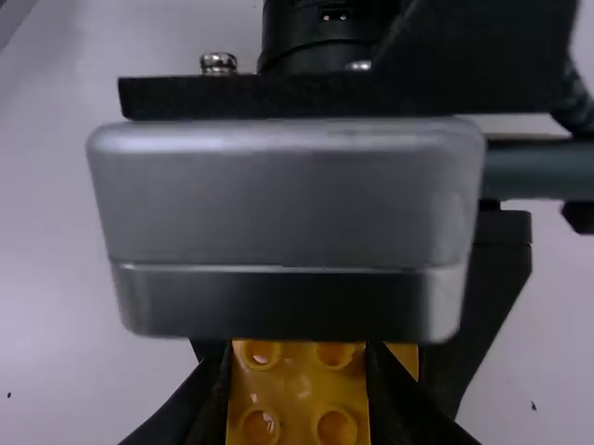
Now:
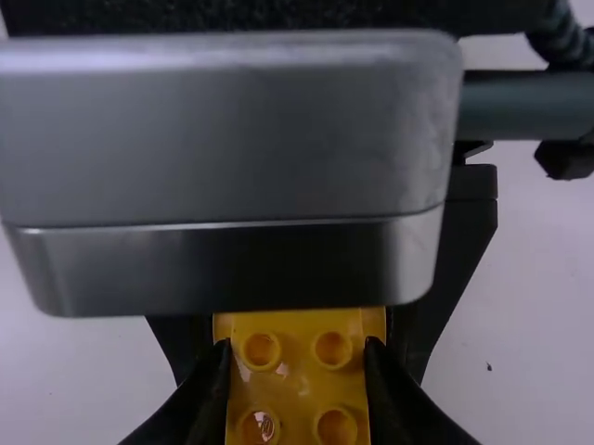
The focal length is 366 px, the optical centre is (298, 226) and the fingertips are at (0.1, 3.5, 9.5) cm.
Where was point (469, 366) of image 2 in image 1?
[512, 404]
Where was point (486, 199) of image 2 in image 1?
[521, 244]
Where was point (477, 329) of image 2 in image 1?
[520, 367]
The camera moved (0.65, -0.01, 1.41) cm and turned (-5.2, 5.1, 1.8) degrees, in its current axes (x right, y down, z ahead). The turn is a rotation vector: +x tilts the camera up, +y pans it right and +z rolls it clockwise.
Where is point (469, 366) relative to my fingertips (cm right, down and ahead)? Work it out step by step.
Match in image 1: (512, 404)
Lens distortion: small
Without the rotation = (512, 404) rotated by (5.2, -5.1, -1.8) degrees = (468, 352)
Disparity in y = 352 - 366 = -14 px
Pixels from centre = 352 - 226 = 126 px
Depth = (focal length * move down - pixels from centre * move ahead) / disparity = (366 * (-0.01) - 126 * 1.41) / (-14) = (-3.66 - 177.66) / (-14) = -181.32 / (-14) = 13.0 cm
Right of the camera = (x - centre x) * depth / focal length = (469 - 298) * 13.0 / 366 = 6.1 cm
Down from the camera = (y - centre y) * depth / focal length = (366 - 226) * 13.0 / 366 = 5.0 cm
Offset = (right, down, depth) - fingertips = (6.1, 5.0, 13.0) - (0.1, 3.5, 9.5) = (6.0, 1.5, 3.5) cm
If I closed now, would that point be between the fingertips? no
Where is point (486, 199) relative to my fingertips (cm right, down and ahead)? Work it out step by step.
Match in image 1: (521, 244)
Lens distortion: small
Without the rotation = (521, 244) rotated by (5.2, -5.1, -1.8) degrees = (479, 204)
Disparity in x = 479 - 486 = -7 px, too small to triangulate
Depth ≈ 8.5 cm
Right of the camera = (x - centre x) * depth / focal length = (486 - 298) * 8.5 / 366 = 4.4 cm
Down from the camera = (y - centre y) * depth / focal length = (199 - 226) * 8.5 / 366 = -0.6 cm
Offset = (right, down, depth) - fingertips = (4.4, -0.6, 8.5) - (0.1, 3.5, 9.5) = (4.3, -4.1, -1.0) cm
If I closed now, would that point be between the fingertips? no
